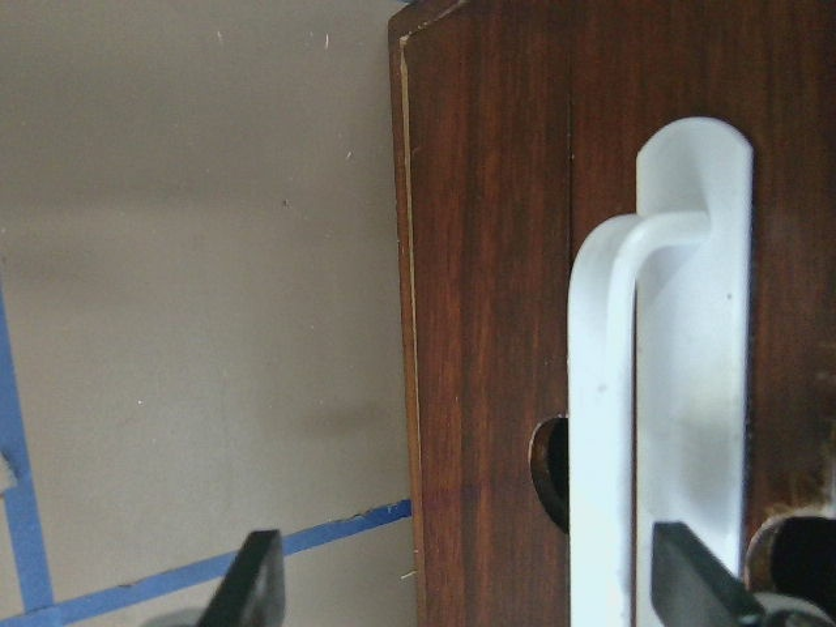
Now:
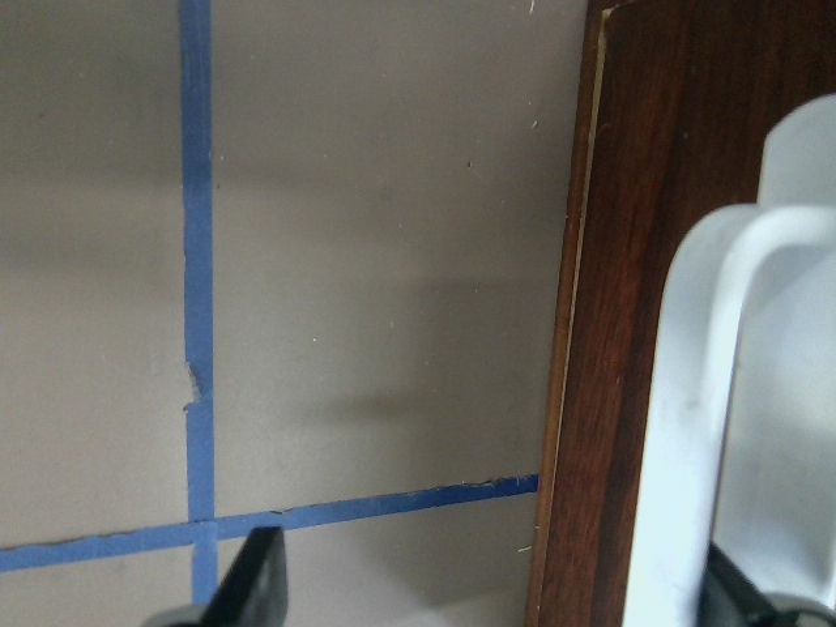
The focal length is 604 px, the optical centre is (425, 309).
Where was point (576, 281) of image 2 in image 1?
[413, 303]
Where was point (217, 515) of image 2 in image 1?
[57, 599]
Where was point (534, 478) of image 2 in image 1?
[406, 503]
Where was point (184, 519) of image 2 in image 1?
[20, 610]
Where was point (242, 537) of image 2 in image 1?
[90, 618]
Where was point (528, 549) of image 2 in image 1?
[411, 574]
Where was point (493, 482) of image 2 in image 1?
[363, 514]
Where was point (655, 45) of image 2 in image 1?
[442, 69]
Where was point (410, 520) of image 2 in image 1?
hidden
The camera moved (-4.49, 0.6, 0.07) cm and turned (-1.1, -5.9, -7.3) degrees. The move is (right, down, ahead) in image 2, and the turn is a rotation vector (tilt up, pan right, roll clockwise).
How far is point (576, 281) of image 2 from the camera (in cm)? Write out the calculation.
Match in image 1: (413, 303)
Lens distortion: small
With the camera's turn undone = (413, 303) rotated by (1.1, 5.9, 7.3) degrees = (477, 294)
Disparity in x = 477 - 576 = -99 px
Pixels from centre = 477 - 425 = 52 px
Depth = (focal length * move right - pixels from centre * move ahead) / disparity = (604 * (-4.49) - 52 * 0.07) / (-99) = (-2711.96 - 3.64) / (-99) = -2715.6 / (-99) = 27.4 cm
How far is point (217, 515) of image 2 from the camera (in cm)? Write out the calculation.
Match in image 1: (57, 599)
Lens distortion: small
With the camera's turn undone = (57, 599) rotated by (1.1, 5.9, 7.3) degrees = (110, 527)
Disparity in x = 110 - 217 = -107 px
Pixels from centre = 110 - 425 = -315 px
Depth = (focal length * move right - pixels from centre * move ahead) / disparity = (604 * (-4.49) - (-315) * 0.07) / (-107) = (-2711.96 - (-22.05)) / (-107) = -2689.91 / (-107) = 25.1 cm
